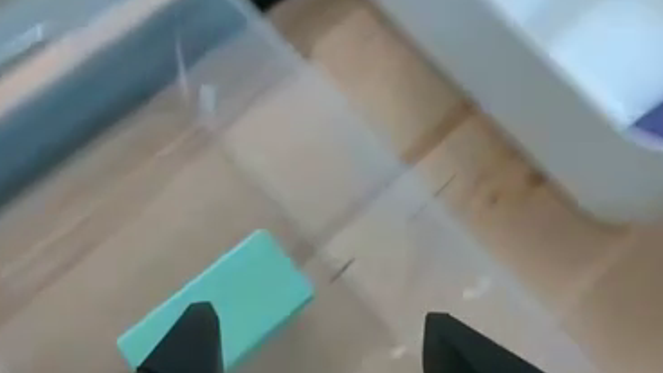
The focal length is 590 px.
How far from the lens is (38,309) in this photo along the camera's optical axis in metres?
0.208

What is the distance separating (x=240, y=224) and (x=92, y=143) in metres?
0.067

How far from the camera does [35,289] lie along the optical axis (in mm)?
211

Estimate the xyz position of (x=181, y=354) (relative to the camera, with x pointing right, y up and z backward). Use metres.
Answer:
(-0.020, -0.023, -0.077)

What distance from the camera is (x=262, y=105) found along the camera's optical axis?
0.251 m

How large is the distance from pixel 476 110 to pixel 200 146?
122 millimetres

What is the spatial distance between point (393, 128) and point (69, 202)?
13.6 cm

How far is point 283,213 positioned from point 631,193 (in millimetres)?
135

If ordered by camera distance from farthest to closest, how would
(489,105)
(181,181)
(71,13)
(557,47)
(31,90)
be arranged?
(557,47) > (489,105) > (181,181) > (31,90) > (71,13)

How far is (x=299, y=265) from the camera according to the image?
22.9cm

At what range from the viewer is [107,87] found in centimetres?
22.3

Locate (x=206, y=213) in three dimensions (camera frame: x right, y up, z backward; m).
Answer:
(-0.050, -0.011, -0.231)

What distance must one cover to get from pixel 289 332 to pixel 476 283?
7.9 cm

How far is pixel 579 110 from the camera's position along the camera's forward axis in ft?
0.708

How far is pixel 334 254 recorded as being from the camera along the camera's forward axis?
0.763 ft

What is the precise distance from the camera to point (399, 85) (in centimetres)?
26.5

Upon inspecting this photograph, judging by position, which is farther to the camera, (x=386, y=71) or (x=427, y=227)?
(x=386, y=71)

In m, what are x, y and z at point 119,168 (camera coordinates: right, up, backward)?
(-0.084, 0.007, -0.232)

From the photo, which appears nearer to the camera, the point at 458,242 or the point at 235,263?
the point at 235,263

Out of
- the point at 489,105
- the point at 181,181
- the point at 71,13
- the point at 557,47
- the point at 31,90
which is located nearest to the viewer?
the point at 71,13

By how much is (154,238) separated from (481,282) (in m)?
0.132

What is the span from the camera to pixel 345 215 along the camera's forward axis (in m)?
0.239

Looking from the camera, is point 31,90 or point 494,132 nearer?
point 31,90
